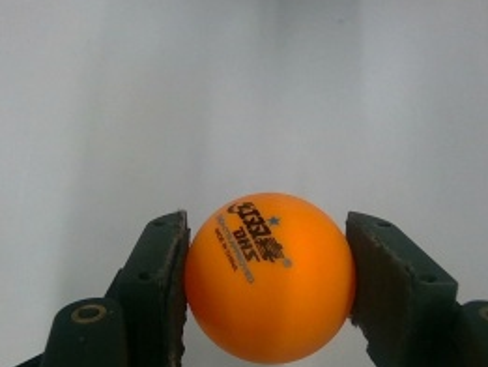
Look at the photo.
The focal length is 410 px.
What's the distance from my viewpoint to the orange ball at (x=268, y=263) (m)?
~0.075 metres

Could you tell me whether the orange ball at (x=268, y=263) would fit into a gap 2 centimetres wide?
No

